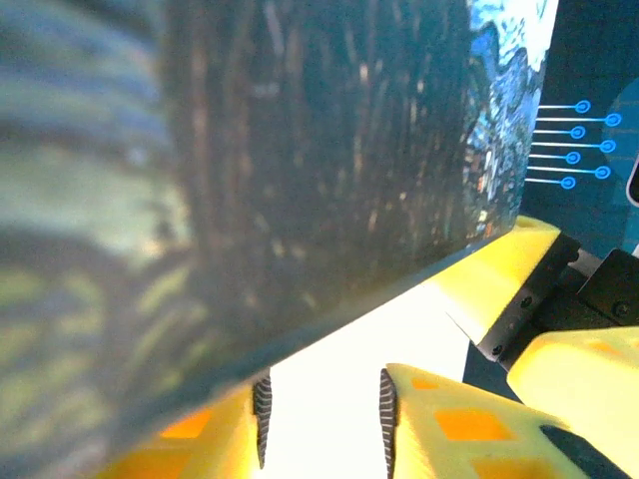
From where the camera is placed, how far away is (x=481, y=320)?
16.0 cm

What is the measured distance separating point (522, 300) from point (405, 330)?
14.7 cm

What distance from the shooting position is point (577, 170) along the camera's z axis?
1.845 ft

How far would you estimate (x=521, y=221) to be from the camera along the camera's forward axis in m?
0.16

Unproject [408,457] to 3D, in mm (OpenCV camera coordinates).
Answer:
(15, 37, 66)

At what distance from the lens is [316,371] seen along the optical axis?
0.621 feet

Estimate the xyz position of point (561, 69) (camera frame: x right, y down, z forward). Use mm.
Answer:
(360, -252, 571)

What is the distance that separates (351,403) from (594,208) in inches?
20.19

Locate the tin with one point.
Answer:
(300, 180)

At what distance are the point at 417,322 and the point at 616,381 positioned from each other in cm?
25.2

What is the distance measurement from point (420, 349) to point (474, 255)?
230 millimetres

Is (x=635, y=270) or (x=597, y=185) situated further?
(x=597, y=185)

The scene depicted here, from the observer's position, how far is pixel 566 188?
0.57 m

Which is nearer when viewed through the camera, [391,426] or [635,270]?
[391,426]

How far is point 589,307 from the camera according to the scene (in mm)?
151

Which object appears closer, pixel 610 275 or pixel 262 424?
pixel 262 424

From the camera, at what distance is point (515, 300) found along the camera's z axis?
160 mm

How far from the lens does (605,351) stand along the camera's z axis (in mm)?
83
